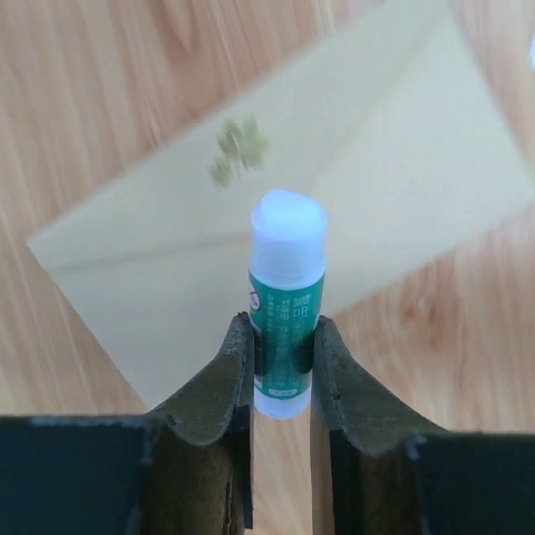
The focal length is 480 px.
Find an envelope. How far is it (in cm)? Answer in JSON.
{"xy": [368, 128], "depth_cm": 21.3}
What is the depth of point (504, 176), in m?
0.214
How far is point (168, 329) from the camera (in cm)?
24.2
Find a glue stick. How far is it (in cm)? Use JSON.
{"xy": [289, 216], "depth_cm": 10.9}
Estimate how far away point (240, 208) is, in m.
0.225
